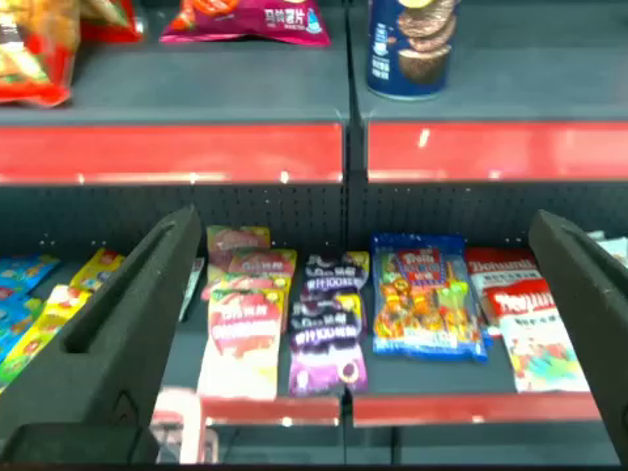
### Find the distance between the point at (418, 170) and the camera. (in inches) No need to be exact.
12

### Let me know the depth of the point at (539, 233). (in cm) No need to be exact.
12

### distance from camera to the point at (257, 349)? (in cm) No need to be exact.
61

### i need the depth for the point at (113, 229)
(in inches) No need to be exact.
30

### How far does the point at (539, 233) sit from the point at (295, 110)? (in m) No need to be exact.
0.22

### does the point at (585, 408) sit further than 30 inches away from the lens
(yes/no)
no

